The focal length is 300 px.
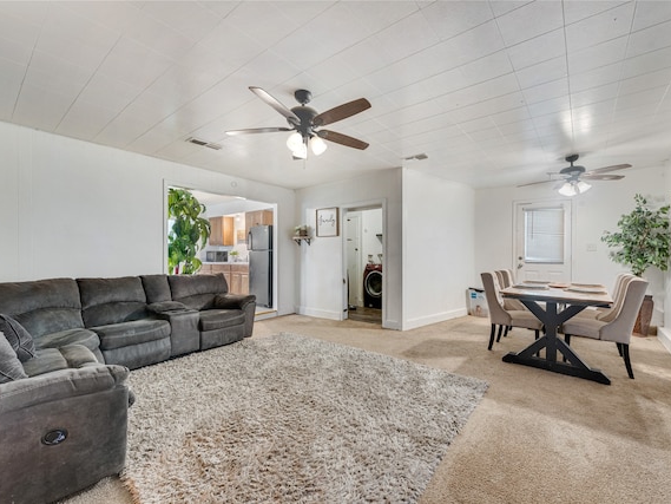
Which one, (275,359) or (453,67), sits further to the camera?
(275,359)

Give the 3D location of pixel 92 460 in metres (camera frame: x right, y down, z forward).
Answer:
(-1.21, 1.05, 1.58)

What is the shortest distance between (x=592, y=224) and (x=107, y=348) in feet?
22.7

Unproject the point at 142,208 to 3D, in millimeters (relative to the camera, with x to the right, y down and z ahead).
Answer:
(-2646, -600, 4282)

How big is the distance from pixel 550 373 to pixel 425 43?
3.17 m

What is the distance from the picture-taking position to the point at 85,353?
241cm

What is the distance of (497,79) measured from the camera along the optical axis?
225 centimetres

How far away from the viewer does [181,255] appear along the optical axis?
16.1 ft

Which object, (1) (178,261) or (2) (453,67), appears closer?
(2) (453,67)

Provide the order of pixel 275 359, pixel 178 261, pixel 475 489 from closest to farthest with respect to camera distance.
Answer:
1. pixel 475 489
2. pixel 275 359
3. pixel 178 261

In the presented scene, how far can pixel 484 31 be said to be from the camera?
1766 millimetres

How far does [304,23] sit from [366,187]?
3.41 meters

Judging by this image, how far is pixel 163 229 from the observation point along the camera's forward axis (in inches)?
175

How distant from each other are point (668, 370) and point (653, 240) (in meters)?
1.96

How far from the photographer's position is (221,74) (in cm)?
233

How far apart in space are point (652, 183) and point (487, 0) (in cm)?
488

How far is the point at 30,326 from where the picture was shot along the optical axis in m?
2.90

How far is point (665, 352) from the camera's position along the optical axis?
3358 millimetres

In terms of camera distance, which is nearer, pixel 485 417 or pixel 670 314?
pixel 485 417

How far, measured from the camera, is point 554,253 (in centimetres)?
522

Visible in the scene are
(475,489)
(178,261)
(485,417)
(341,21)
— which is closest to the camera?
(475,489)

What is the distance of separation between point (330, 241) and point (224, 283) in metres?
2.00

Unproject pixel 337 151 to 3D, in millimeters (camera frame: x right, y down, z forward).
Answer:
(41, -1321, 3948)
